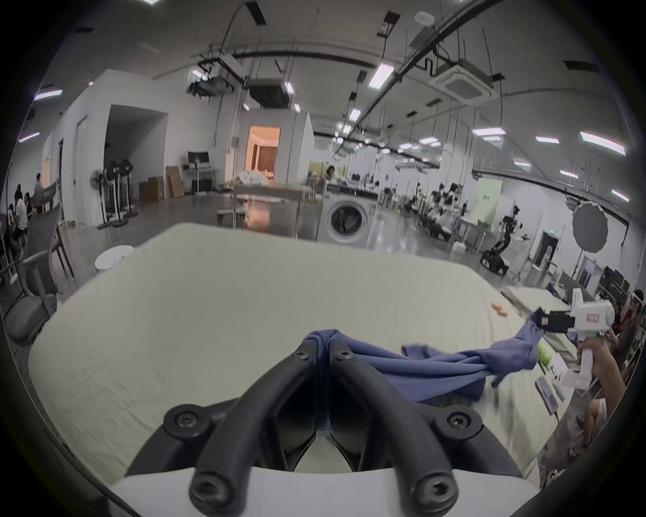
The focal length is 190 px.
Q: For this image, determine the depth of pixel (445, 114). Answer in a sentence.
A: The depth is 4.9 meters.
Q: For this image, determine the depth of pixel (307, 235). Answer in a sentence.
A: The depth is 2.9 meters.
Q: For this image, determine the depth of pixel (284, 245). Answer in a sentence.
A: The depth is 0.9 meters.
